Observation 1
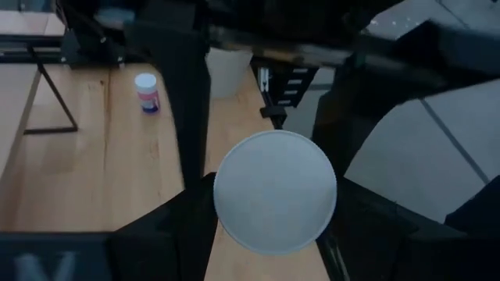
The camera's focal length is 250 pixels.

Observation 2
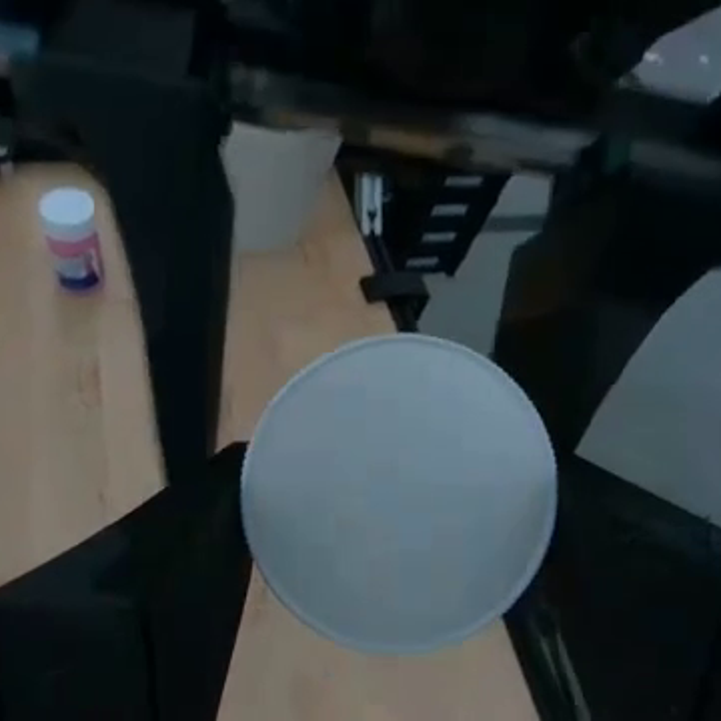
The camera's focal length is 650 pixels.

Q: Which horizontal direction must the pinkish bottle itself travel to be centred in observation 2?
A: right
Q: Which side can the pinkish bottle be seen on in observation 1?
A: left
